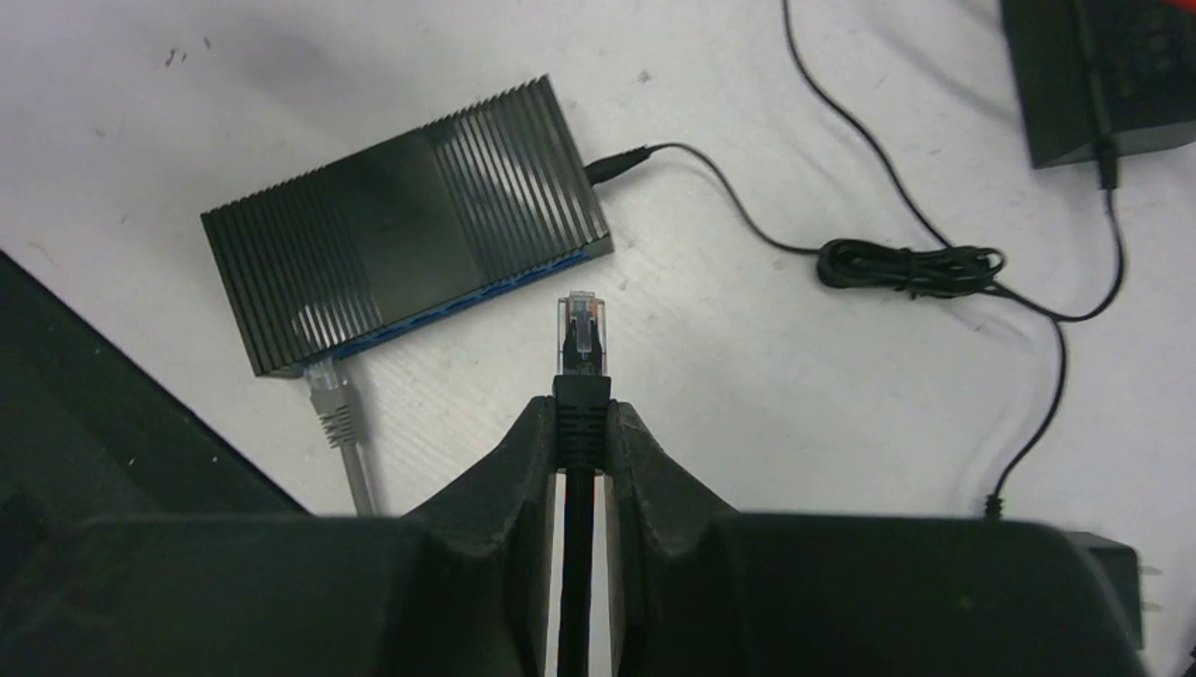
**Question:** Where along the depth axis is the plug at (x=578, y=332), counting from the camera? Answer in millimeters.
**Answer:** Somewhere near 146 millimeters.

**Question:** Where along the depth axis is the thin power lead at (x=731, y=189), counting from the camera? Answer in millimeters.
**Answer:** Somewhere near 244 millimeters.

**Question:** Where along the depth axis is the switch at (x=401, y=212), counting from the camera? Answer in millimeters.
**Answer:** Somewhere near 222 millimeters.

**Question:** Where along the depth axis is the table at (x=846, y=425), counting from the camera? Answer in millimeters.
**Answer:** Somewhere near 237 millimeters.

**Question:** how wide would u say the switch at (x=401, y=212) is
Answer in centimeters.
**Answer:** I'd say 6.8 centimeters.

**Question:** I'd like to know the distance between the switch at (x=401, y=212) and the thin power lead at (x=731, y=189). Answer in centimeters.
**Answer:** Looks like 12.8 centimeters.

